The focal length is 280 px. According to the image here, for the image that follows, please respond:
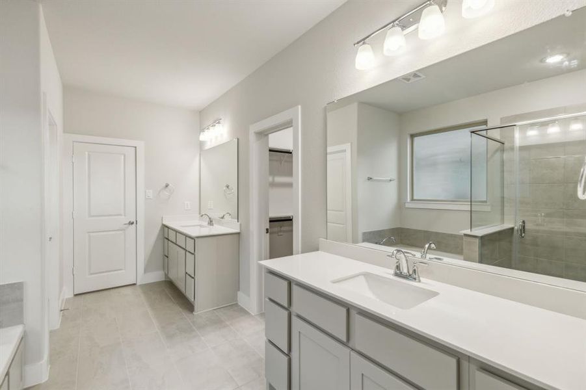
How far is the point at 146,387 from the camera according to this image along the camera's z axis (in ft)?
6.10

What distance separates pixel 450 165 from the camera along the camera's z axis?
4.61 ft

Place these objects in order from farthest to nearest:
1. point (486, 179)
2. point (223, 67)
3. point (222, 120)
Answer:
point (222, 120) → point (223, 67) → point (486, 179)

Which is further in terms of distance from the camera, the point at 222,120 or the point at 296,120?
the point at 222,120

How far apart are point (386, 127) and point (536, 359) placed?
126 cm

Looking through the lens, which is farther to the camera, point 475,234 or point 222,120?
point 222,120

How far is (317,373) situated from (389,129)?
138 centimetres

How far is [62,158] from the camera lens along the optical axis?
3375mm

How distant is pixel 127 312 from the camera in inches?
118

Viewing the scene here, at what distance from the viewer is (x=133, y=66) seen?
9.48 ft

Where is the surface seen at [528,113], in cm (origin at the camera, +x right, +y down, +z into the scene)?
(96, -33, 114)

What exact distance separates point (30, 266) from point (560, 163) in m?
2.99

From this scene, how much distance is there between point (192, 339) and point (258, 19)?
2.71 metres

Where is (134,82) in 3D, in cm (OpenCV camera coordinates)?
(-188, -134, 331)

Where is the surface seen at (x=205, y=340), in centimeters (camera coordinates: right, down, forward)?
(-77, 128, 243)

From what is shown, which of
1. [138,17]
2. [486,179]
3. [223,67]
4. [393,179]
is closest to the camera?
[486,179]

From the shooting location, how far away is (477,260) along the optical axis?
1.29m

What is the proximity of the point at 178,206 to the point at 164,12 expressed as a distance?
279cm

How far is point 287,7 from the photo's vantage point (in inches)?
77.7

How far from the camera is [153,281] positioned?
4.02 meters

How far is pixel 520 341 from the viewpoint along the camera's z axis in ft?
2.74

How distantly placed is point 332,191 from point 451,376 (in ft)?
4.27
